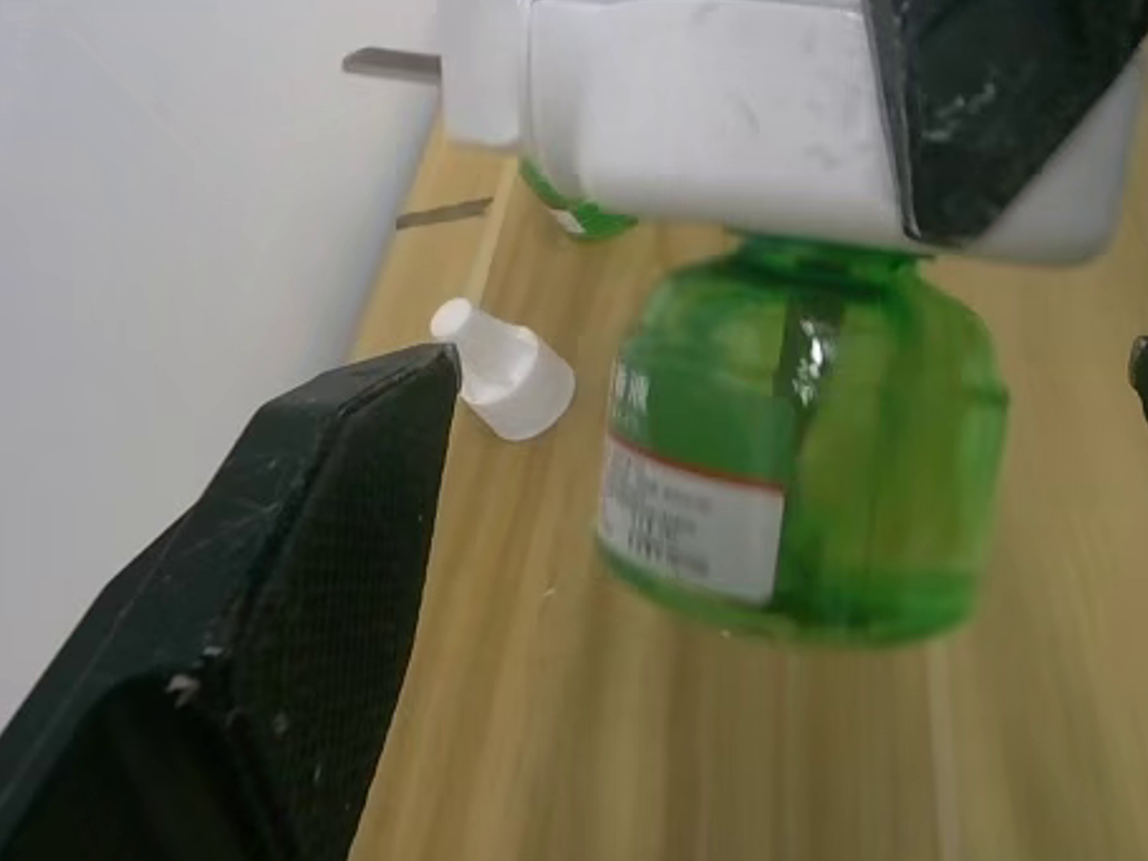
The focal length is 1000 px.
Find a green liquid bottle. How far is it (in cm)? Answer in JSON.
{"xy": [796, 445], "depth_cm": 9.3}
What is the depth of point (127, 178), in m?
0.29
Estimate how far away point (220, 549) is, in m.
0.06
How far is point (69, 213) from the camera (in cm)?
26.9
